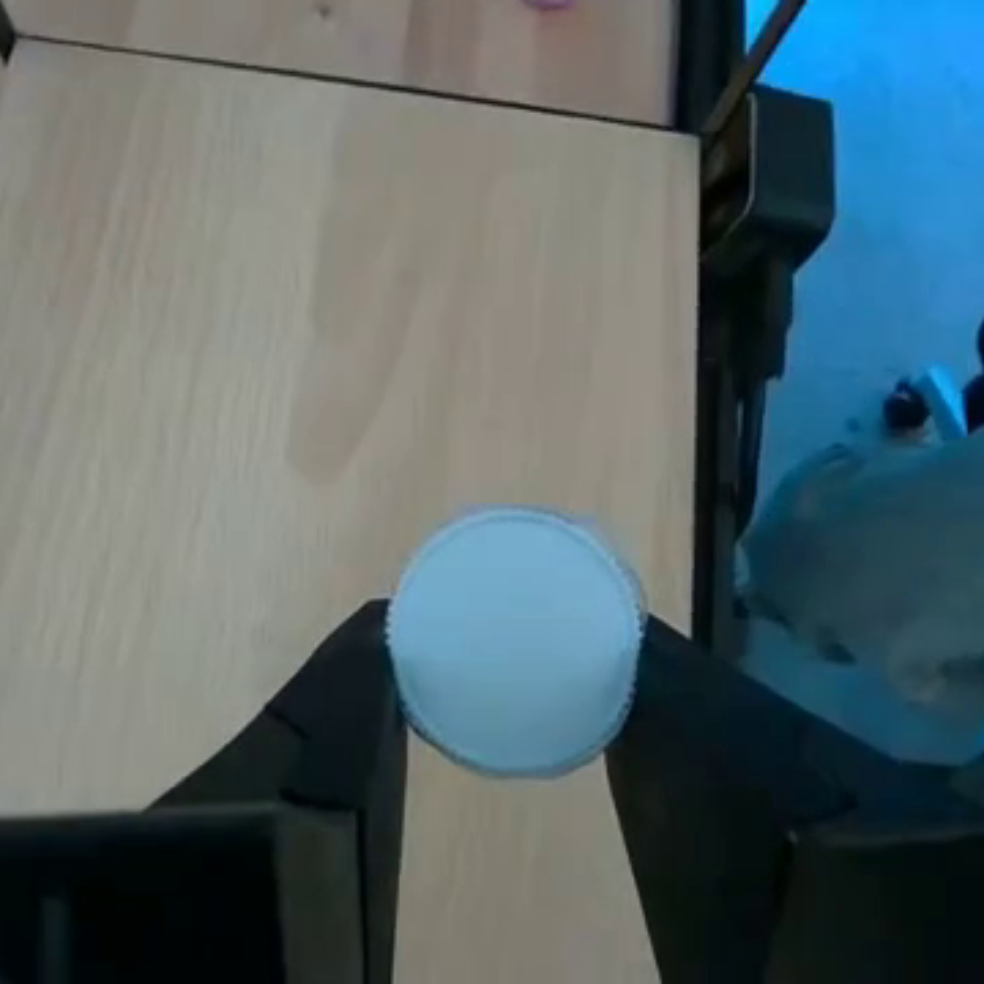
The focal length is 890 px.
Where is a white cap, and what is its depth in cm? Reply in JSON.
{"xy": [515, 624], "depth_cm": 9.2}
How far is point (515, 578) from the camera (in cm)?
9.3
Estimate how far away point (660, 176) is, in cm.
25.5
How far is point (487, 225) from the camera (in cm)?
24.5
